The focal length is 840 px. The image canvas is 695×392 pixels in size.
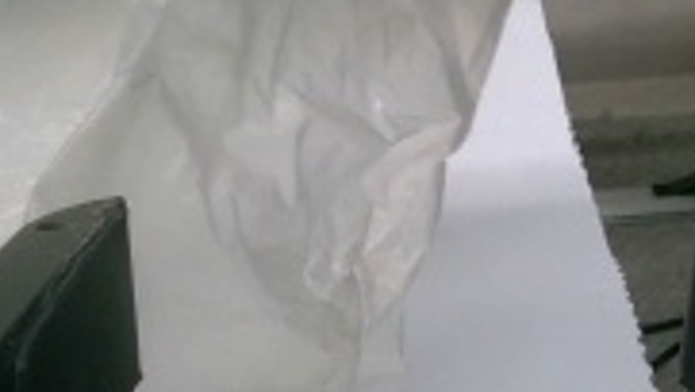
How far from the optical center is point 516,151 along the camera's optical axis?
29.1 centimetres

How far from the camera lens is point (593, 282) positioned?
22.4 cm

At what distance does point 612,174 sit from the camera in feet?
5.079

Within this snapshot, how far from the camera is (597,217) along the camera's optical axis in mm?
248

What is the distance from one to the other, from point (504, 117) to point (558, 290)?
0.340 ft

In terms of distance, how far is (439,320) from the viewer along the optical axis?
22.3cm

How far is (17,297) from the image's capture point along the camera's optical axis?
76 mm

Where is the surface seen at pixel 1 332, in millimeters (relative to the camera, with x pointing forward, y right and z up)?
(69, -28, -11)

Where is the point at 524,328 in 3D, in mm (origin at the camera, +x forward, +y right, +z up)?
(214, 46, -34)

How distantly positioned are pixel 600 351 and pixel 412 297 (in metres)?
0.055

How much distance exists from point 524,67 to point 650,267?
1.058 m

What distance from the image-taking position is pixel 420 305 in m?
0.230

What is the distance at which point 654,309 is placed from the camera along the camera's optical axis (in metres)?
1.243

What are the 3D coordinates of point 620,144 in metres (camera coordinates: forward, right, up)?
(1.631, 0.535, 0.100)

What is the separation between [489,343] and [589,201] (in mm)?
69

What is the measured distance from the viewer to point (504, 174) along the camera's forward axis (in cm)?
27.9
